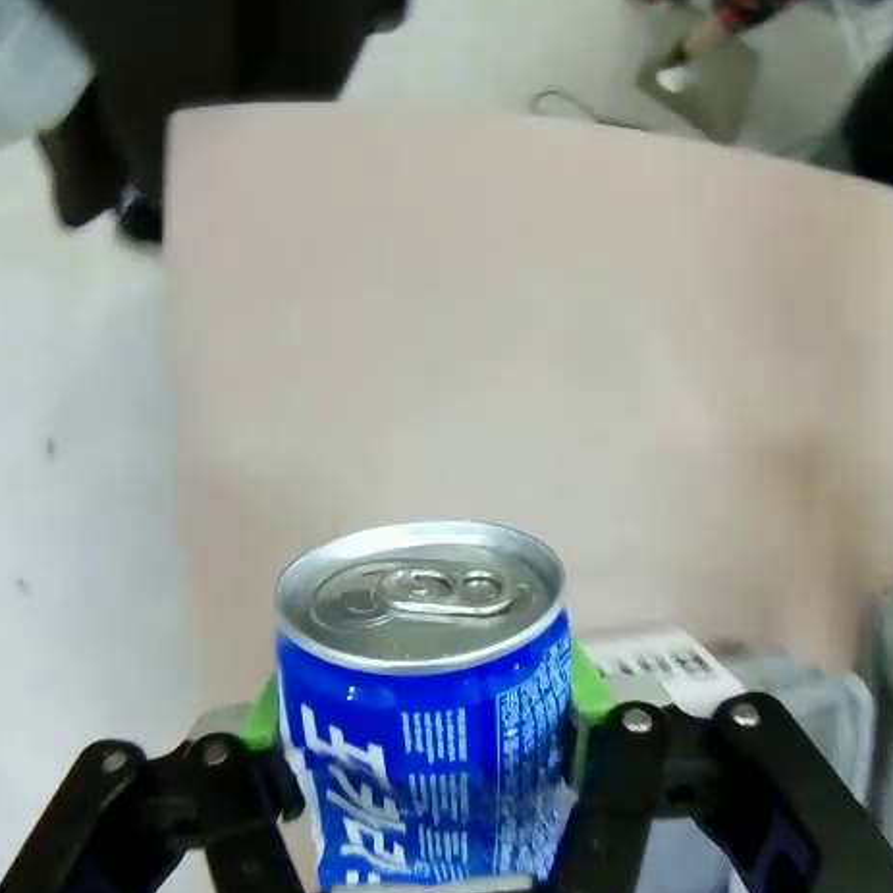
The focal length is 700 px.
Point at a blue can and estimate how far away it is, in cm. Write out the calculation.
Pixel: (425, 631)
Opposite edges: (281, 708), (567, 698)
Apparent size = √((567 − 281)² + (708 − 698)²) = 286 px
Actual size ≈ 4.8 cm
Distance from the camera = focal length × actual size / apparent size = 700 × 4.8 / 286 = 11.7 cm
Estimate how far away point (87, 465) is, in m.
1.114
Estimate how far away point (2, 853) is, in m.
1.065
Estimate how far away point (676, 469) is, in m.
0.375
